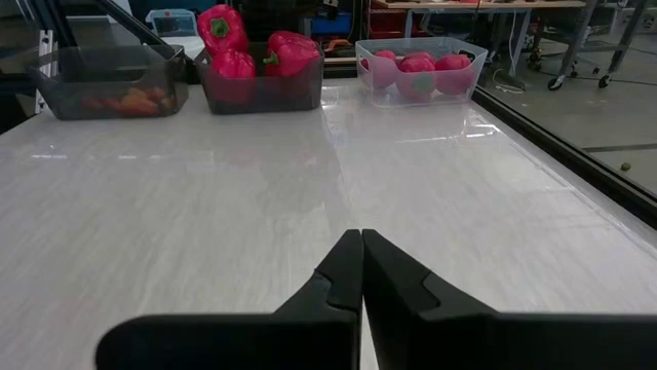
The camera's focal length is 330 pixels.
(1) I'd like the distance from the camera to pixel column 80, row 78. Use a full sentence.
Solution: The depth of pixel column 80, row 78 is 56.3 cm.
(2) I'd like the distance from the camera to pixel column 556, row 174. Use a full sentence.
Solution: The depth of pixel column 556, row 174 is 37.9 cm.
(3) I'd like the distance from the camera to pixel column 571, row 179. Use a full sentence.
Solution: The depth of pixel column 571, row 179 is 37.0 cm.
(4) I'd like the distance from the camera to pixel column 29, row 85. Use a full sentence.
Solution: The depth of pixel column 29, row 85 is 63.4 cm.
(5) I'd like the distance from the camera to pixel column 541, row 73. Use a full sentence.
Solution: The depth of pixel column 541, row 73 is 328.2 cm.
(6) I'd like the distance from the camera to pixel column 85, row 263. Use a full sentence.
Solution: The depth of pixel column 85, row 263 is 26.4 cm.
